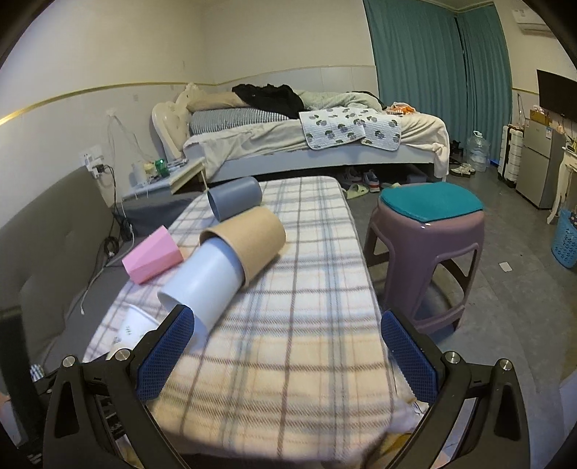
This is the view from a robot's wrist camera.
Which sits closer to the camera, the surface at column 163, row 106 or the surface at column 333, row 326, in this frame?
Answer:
the surface at column 333, row 326
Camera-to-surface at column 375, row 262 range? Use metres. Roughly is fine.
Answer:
roughly 0.82 m
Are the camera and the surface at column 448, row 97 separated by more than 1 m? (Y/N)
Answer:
Y
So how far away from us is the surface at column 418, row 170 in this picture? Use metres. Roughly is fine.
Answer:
roughly 1.76 m
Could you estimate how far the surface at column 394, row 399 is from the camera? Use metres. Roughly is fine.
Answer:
roughly 0.14 m
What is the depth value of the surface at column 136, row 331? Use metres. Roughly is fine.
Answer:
roughly 0.16 m
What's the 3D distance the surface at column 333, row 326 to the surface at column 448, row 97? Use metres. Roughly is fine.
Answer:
roughly 3.65 m
